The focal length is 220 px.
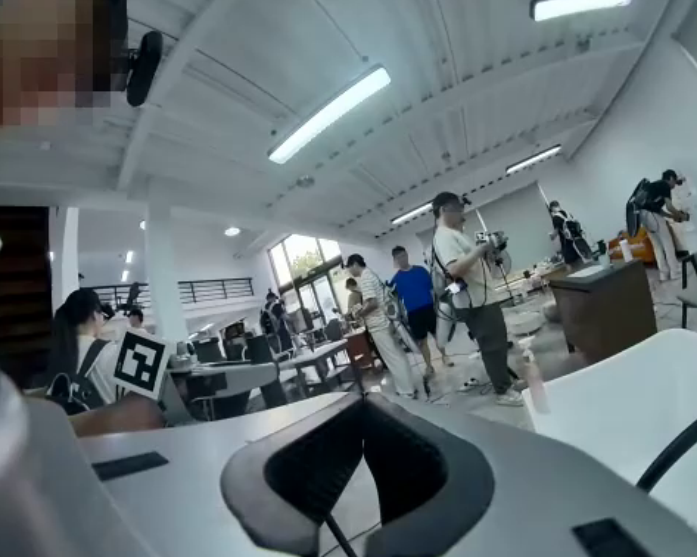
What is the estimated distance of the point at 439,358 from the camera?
3.090 meters

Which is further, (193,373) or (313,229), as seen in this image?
(313,229)

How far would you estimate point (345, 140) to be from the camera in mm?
2420

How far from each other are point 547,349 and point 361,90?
3.055 m

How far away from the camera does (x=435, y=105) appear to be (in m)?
1.967

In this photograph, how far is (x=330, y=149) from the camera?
98.38 inches

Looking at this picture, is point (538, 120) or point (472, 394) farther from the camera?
point (538, 120)

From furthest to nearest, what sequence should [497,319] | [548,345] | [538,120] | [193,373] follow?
1. [538,120]
2. [548,345]
3. [497,319]
4. [193,373]

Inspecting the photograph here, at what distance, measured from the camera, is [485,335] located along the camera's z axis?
1443 mm

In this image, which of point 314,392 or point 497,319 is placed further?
point 314,392

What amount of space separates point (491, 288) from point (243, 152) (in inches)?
104.41

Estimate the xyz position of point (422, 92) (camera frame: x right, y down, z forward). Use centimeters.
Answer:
(75.8, -200.4, 190.4)

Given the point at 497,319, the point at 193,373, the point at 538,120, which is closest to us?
the point at 193,373

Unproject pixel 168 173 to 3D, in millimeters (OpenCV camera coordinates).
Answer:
(-1893, -1116, 1871)

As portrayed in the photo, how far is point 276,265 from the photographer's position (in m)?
5.245

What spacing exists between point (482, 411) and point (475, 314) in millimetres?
830

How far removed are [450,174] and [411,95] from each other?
226.6 centimetres

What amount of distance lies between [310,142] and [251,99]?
84.8cm

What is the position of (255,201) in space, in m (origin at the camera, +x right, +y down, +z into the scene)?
(-1.342, -1.119, 3.010)

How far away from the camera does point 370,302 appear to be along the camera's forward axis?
2.218 m

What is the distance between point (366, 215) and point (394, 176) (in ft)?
4.233

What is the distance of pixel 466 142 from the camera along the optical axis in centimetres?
299.9

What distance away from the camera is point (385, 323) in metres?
2.221
